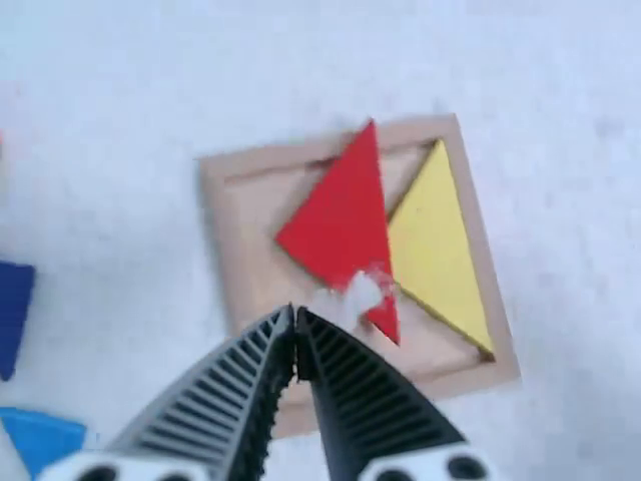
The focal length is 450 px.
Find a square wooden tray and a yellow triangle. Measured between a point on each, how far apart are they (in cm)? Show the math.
Square wooden tray: at (245, 242), depth ≈ 20.7 cm
Yellow triangle: at (436, 252), depth ≈ 21.1 cm
Gap in the image plane ≈ 8.8 cm
Depth gap = 21.1 - 20.7 = 0.4 cm
Total distance = √(gap in the image plane² + depth gap²) = √(8.8² + 0.4²) = 8.8 cm
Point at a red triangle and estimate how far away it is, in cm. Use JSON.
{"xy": [341, 225], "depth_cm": 20.7}
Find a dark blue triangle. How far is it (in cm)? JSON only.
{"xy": [12, 302], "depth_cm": 18.7}
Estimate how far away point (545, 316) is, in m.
0.218
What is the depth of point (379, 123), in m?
0.220
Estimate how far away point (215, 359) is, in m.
0.100
